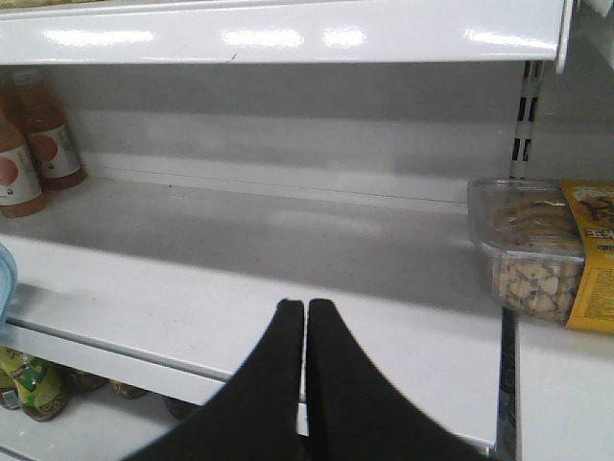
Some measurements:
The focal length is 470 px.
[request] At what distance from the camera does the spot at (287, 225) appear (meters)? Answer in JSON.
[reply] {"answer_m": 0.657}
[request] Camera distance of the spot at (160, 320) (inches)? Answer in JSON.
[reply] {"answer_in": 19.6}
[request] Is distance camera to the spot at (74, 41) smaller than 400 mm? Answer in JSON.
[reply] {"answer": true}
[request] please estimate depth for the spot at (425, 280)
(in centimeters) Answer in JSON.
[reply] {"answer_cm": 51.9}
